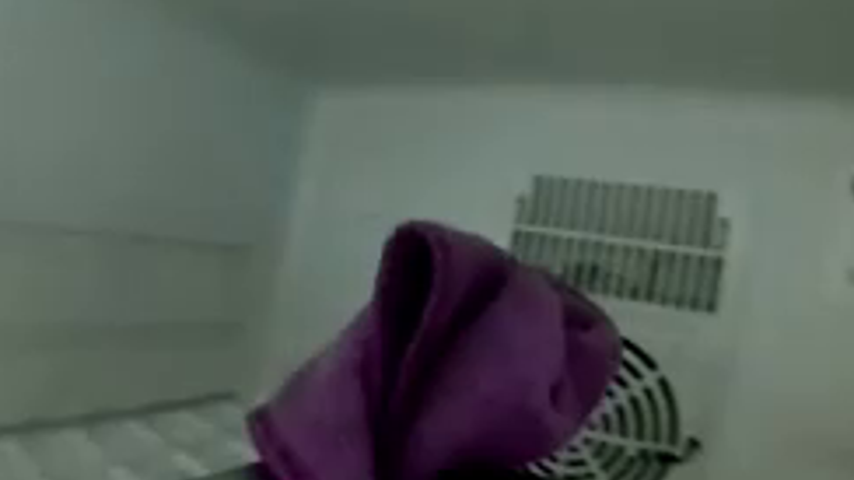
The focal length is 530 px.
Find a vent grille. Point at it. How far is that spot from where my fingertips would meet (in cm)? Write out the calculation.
Where the fingertips would meet: at (354, 435), depth ≈ 10.7 cm
Vent grille: at (628, 243), depth ≈ 18.5 cm
Ahead = object depth - fingertip depth = 18.5 - 10.7 = 7.8 cm
Right of the fingertips ≈ 9.6 cm
Down from the fingertips ≈ -3.2 cm
Total distance = √(ahead² + right² + down²) = √(7.8² + 9.6² + (-3.2)²) = 12.8 cm
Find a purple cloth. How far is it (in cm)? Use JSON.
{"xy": [470, 359], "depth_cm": 9.5}
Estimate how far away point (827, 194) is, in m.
0.148
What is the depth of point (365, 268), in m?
0.252
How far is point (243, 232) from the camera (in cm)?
26.0
